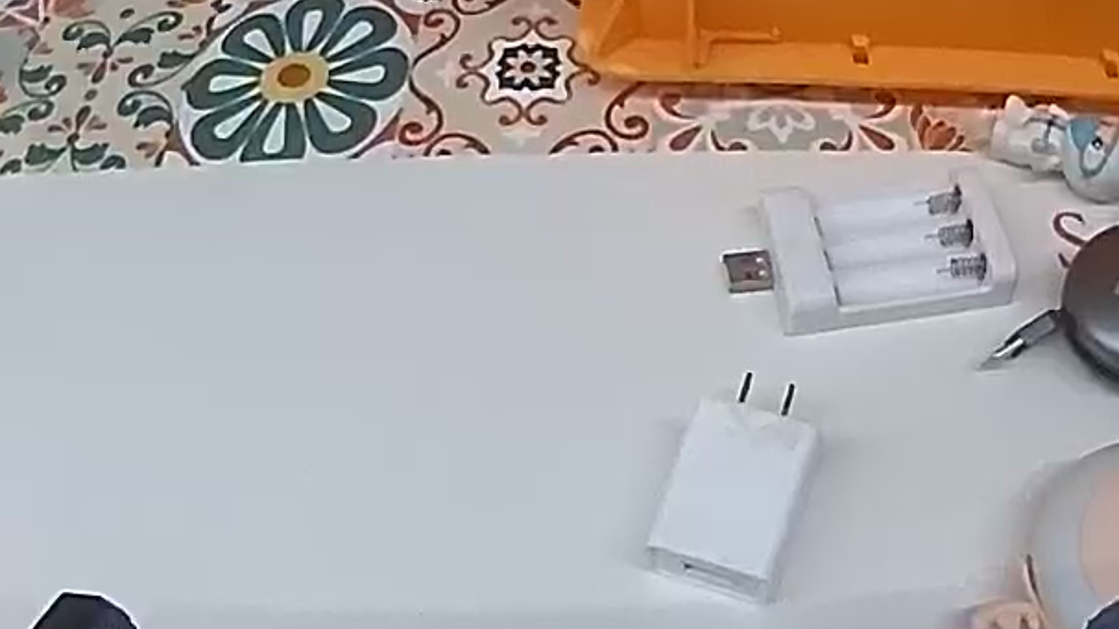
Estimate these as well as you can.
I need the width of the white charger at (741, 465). 1.4 inches.
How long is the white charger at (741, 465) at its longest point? 1.9 inches.
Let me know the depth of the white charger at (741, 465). 11.7 inches.
